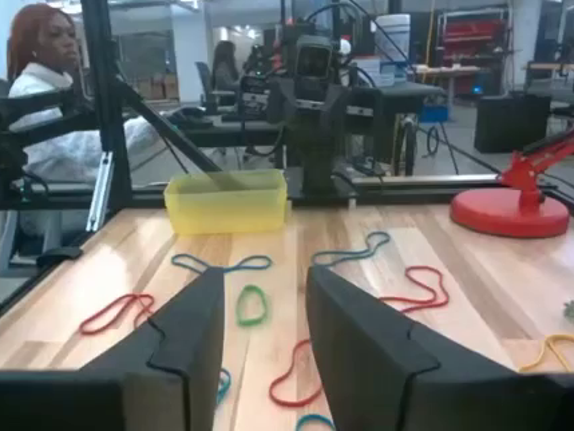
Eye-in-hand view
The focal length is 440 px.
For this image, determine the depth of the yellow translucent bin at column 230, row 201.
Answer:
64.5 cm from the camera.
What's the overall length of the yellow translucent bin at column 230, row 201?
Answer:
I'd put the yellow translucent bin at column 230, row 201 at 17.6 cm.
